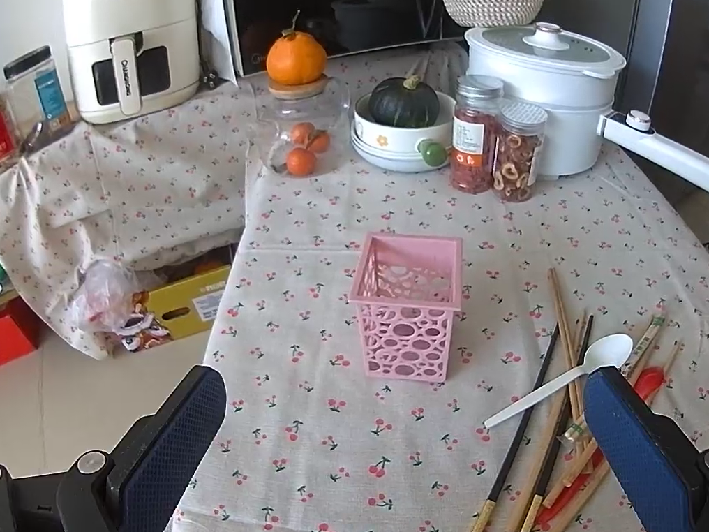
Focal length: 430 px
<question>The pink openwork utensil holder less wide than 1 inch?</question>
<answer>Nope.</answer>
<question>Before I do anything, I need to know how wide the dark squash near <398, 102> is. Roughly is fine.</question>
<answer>Around 4 inches.</answer>
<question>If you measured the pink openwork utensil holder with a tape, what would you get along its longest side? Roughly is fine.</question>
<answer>Around 5 inches.</answer>
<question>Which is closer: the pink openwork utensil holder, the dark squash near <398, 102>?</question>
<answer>The pink openwork utensil holder.</answer>
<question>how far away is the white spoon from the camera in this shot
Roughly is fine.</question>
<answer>Around 14 inches.</answer>
